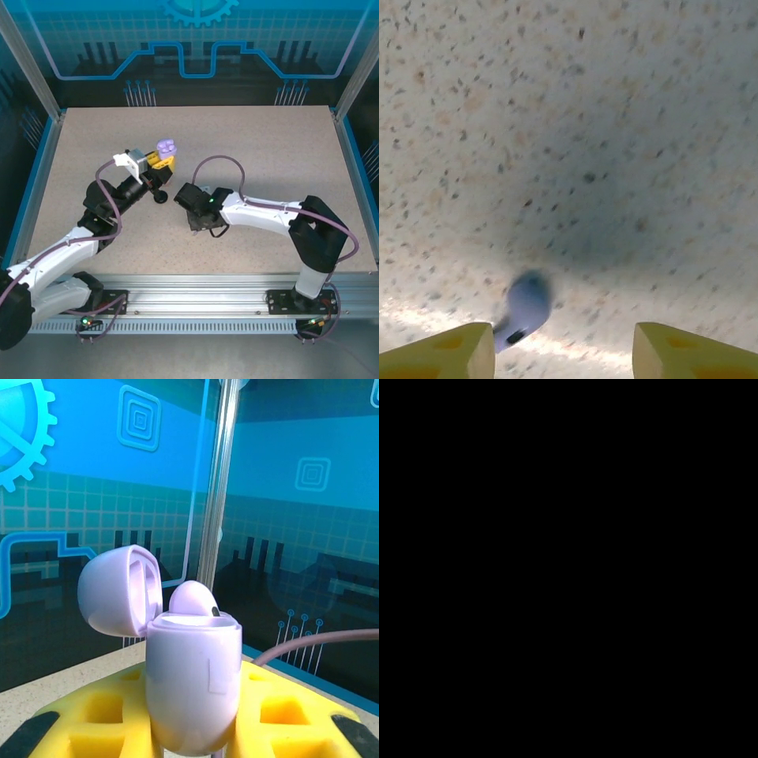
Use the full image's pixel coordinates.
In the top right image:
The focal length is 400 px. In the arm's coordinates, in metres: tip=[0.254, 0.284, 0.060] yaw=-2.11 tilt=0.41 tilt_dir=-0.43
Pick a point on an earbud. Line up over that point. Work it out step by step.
Earbud: at (527, 303)
Where the gripper would land: (569, 284)
Offset right in the image: about -0.014 m
Offset up in the image: about -0.005 m
Image right, in the arm's axes = (cos(yaw), sin(yaw)) = (cos(-2.11), sin(-2.11)) = (-0.513, -0.858)
Image up, in the arm's axes = (-sin(yaw), cos(yaw)) = (0.858, -0.513)
Move = offset right * image right + offset up * image up = -0.014 * (-0.513, -0.858) + (-0.005) * (0.858, -0.513) = (0.003, 0.015) m
Goal = tip + move = (0.254, 0.284) + (0.003, 0.015) = (0.257, 0.299) m
Distance to move = sqrt(0.003^2 + 0.015^2) = 0.015 m
Lined up before the move (within 0.02 m)? 0.015 < 0.02, so yes
